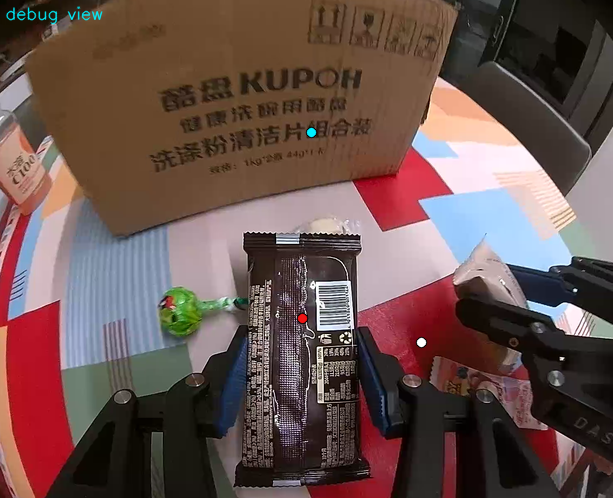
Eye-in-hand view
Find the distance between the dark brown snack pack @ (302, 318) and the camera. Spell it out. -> eleven centimetres
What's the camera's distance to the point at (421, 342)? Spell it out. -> thirteen centimetres
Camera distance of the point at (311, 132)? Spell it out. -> fourteen centimetres
